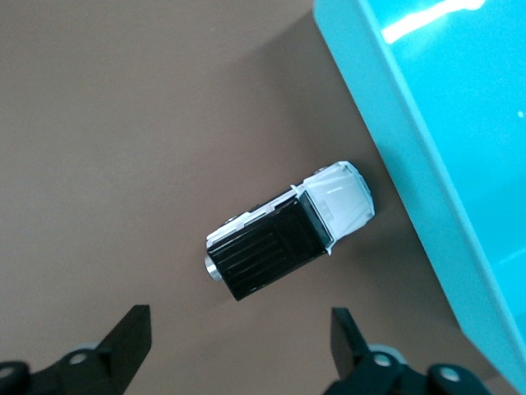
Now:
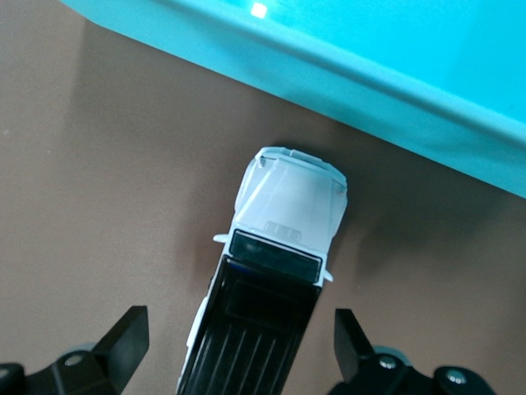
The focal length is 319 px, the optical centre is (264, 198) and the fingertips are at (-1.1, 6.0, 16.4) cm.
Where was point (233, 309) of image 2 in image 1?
[279, 227]
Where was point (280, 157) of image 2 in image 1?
[354, 174]
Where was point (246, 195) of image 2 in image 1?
[321, 178]
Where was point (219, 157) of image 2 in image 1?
[316, 146]
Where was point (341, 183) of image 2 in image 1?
[371, 212]
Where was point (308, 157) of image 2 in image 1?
[365, 185]
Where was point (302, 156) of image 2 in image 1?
[363, 182]
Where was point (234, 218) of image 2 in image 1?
[307, 184]
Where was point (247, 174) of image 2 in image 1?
[330, 169]
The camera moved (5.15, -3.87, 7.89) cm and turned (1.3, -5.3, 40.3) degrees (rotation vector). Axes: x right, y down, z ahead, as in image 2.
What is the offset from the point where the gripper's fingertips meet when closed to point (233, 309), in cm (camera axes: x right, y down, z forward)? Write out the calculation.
Same point in image 1: (279, 227)
Lens distortion: small
Without the rotation = (279, 227) rotated by (-1.3, 5.3, -40.3) degrees = (324, 207)
Parallax in y = 207 - 309 = -102 px
Pixels from centre = 207 - 198 = 9 px
Depth = (focal length × move down - pixels from centre × move ahead) / parallax = (319 × (-3.87) - 9 × 7.89) / (-102) = (-1234.53 - 71.01) / (-102) = -1305.54 / (-102) = 12.8 cm
Right of the camera = (x - centre x) × depth / focal length = (233 - 264) × 12.8 / 319 = -1.2 cm
Down from the camera = (y - centre y) × depth / focal length = (309 - 198) × 12.8 / 319 = 4.5 cm
From the fingertips = (right, down, depth) - fingertips = (-1.2, 4.5, 12.8) - (-1.1, 6.0, 16.4) = (-0.1, -1.5, -3.6) cm
Between the fingers? no
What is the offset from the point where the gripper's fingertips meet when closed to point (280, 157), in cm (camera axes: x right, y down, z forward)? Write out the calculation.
Same point in image 1: (354, 174)
Lens distortion: small
Without the rotation = (354, 174) rotated by (-1.3, 5.3, -40.3) degrees = (348, 116)
Parallax in x = 348 - 280 = 68 px
Pixels from centre = 348 - 264 = 84 px
Depth = (focal length × move right - pixels from centre × move ahead) / parallax = (319 × 5.15 - 84 × 7.89) / 68 = (1642.85 - 662.76) / 68 = 980.09 / 68 = 14.4 cm
Right of the camera = (x - centre x) × depth / focal length = (280 - 264) × 14.4 / 319 = 0.7 cm
Down from the camera = (y - centre y) × depth / focal length = (157 - 198) × 14.4 / 319 = -1.9 cm
From the fingertips = (right, down, depth) - fingertips = (0.7, -1.9, 14.4) - (-1.1, 6.0, 16.4) = (1.8, -7.9, -2.0) cm
Between the fingers? no
